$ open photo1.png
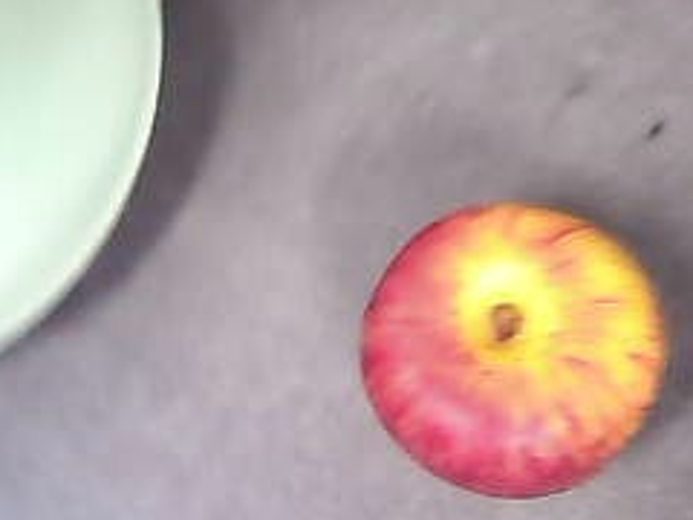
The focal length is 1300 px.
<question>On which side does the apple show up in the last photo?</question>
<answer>Right</answer>
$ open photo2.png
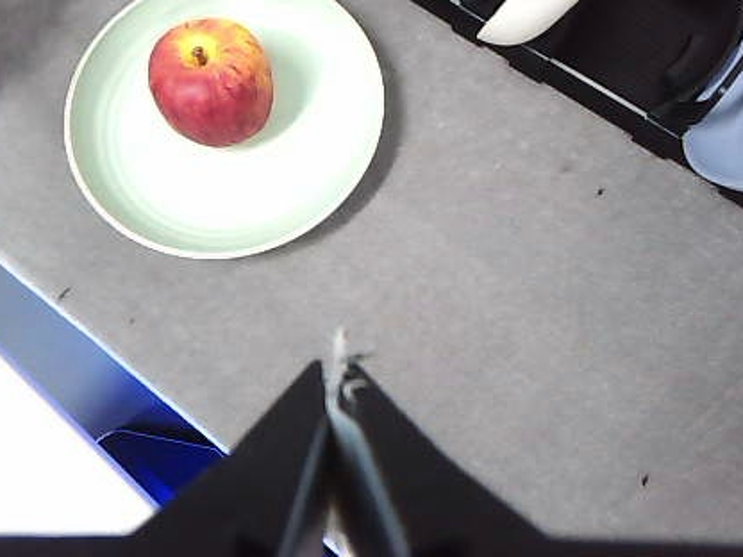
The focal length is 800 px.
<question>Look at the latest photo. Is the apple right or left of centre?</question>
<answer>Left</answer>
